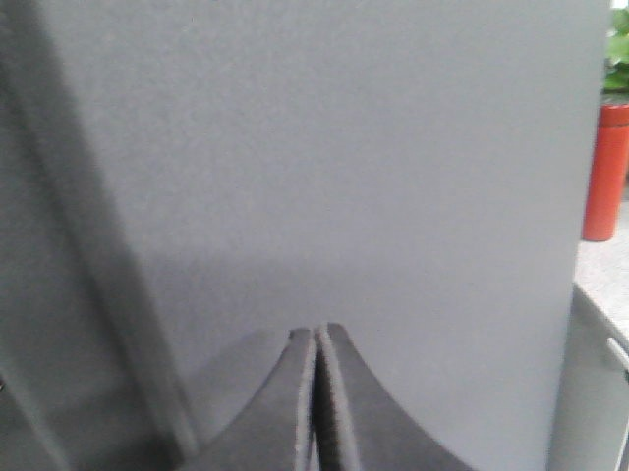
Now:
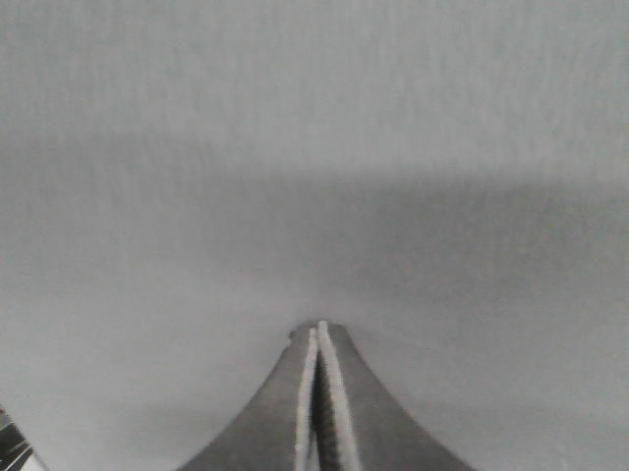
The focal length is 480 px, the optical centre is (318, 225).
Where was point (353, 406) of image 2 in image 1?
on the gripper
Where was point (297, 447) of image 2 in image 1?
on the gripper
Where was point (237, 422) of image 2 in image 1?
on the gripper
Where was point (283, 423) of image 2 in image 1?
on the gripper
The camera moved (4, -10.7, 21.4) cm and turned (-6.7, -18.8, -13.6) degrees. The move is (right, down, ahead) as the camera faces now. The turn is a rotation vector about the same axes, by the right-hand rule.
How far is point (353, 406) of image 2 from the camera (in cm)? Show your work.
In image 1: it moves with the camera, so can't triangulate
Estimated depth ≈ 7.8 cm
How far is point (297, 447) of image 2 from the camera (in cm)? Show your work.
In image 1: it moves with the camera, so can't triangulate
Estimated depth ≈ 6.7 cm
